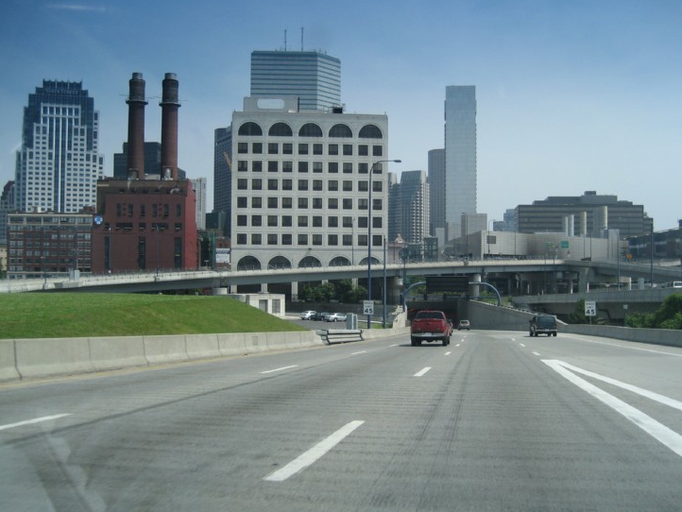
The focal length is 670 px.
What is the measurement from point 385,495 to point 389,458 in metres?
1.52

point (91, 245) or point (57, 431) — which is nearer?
point (57, 431)

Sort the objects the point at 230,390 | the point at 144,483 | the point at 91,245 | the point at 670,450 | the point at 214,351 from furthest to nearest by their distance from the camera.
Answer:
the point at 91,245 → the point at 214,351 → the point at 230,390 → the point at 670,450 → the point at 144,483

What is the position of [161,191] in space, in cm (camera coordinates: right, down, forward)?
(-2135, -767, 8005)

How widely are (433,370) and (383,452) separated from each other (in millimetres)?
11978

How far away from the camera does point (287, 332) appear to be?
34393 millimetres

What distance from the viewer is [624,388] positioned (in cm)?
1377

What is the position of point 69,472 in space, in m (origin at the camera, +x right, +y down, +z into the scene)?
(-2.68, 2.14, 6.64)

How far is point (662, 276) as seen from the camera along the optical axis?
4989 cm

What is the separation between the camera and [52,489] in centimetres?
607

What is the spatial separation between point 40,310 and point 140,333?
4.99 m

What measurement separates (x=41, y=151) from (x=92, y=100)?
12.3 m

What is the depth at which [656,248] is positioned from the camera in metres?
13.1

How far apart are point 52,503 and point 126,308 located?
28615 millimetres

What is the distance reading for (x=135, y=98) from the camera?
27427mm

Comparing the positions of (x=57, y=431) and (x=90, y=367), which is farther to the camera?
(x=90, y=367)

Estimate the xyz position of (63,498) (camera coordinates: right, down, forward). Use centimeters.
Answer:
(-242, 212, 588)

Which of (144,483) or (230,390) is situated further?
(230,390)

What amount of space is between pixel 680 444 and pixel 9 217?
40.3 feet

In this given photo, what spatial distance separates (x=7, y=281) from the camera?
1090cm

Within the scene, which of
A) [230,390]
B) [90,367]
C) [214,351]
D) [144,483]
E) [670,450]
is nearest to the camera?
[144,483]

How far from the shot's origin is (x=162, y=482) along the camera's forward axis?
6.60 meters

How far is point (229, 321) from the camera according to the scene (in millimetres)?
42191
